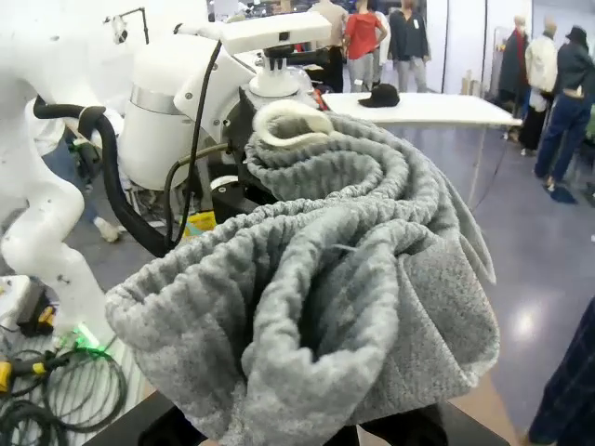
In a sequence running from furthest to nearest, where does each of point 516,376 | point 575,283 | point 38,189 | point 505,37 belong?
point 505,37
point 575,283
point 516,376
point 38,189

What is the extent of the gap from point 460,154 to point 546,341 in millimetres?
2365

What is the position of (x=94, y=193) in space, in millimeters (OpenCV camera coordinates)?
(-1980, -364, 2846)

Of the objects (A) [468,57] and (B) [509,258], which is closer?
(B) [509,258]

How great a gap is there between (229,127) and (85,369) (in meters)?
0.74

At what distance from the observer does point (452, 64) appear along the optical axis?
4678mm

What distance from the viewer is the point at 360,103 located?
1.81m

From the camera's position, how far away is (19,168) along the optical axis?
1.718ft

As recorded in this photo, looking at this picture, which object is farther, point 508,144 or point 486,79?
point 486,79

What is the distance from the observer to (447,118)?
1642 millimetres

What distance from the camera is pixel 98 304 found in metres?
0.71

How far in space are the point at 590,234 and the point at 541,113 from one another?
1605 mm

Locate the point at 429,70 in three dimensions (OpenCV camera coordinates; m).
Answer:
(2.233, -2.738, 4.984)

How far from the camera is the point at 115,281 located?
197.0 centimetres

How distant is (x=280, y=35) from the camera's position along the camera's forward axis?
18.6 cm

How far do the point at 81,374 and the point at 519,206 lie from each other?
304.1 cm

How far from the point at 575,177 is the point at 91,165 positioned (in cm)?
506.2

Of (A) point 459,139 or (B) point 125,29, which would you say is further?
(A) point 459,139

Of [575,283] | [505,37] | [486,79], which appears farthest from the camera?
[486,79]

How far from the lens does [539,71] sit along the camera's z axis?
256.6cm

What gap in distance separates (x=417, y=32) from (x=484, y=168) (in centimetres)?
195.4

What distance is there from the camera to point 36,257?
0.53 m

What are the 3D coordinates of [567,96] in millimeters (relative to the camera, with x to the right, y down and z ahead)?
(2365, -1188, 2102)
